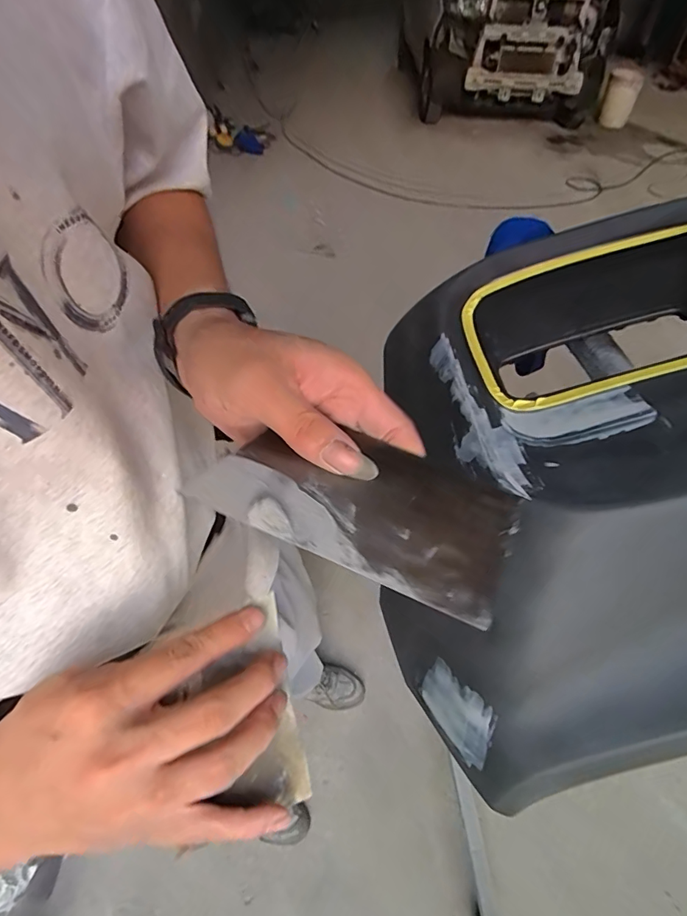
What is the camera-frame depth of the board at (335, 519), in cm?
22.5
